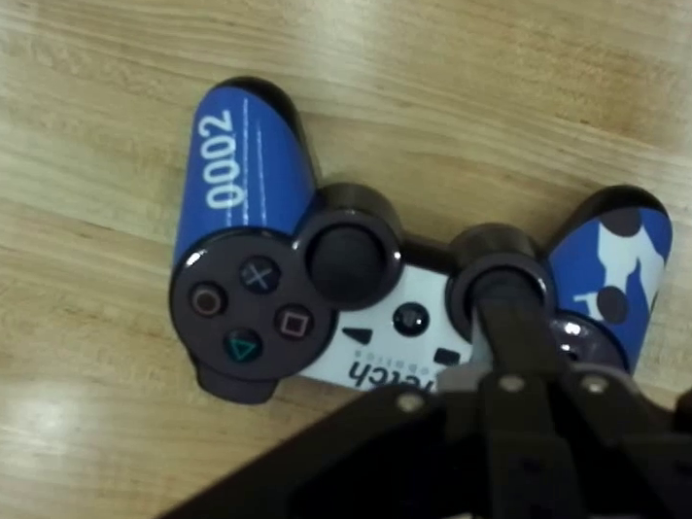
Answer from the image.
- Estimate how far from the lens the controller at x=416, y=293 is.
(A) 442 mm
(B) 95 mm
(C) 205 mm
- C
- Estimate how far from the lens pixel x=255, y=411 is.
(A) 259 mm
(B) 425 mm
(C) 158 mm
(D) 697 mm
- A
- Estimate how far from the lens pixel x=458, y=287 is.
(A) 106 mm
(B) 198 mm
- B
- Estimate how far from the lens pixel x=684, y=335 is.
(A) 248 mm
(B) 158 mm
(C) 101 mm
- A
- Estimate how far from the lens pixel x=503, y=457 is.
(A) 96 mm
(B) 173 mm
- A
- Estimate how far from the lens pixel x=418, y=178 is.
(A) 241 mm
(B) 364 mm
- A
